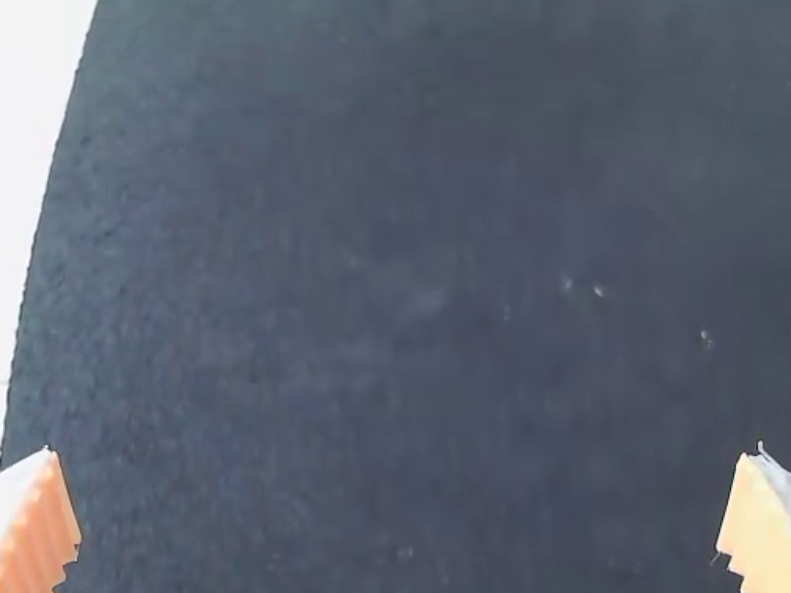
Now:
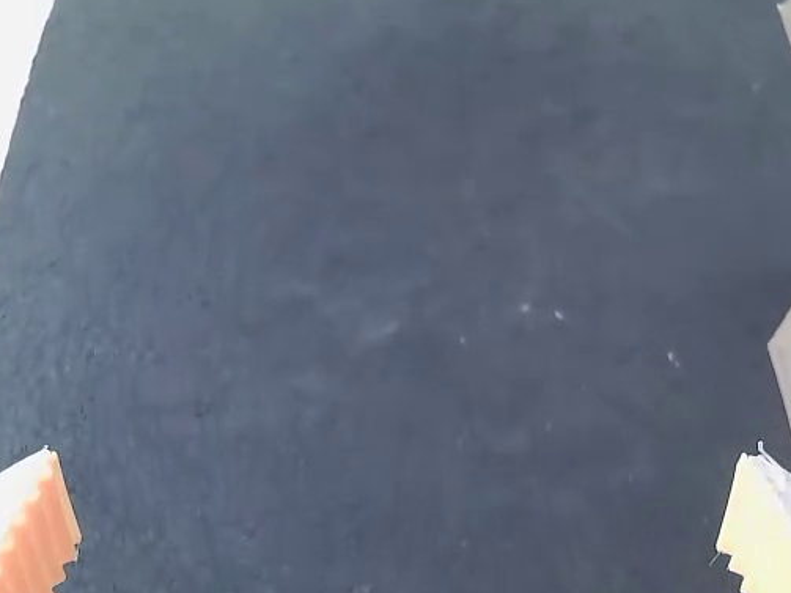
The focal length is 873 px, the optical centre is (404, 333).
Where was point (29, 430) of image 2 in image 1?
[84, 392]
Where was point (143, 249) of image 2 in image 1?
[199, 220]
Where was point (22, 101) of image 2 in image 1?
[76, 74]
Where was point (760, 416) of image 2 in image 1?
[785, 396]
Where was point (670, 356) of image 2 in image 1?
[703, 335]
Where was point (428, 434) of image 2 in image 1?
[472, 403]
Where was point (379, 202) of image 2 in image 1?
[428, 180]
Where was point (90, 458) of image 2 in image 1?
[145, 420]
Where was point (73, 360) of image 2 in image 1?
[128, 326]
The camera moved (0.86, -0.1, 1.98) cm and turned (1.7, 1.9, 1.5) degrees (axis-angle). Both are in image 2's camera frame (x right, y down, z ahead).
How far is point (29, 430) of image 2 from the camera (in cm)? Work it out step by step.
Same point in image 1: (84, 392)
Lens distortion: too large to triangulate
Depth by eye ~ 38.0 cm
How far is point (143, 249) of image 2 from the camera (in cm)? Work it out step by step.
Same point in image 1: (199, 220)
Lens distortion: too large to triangulate
Depth by eye ~ 43.4 cm
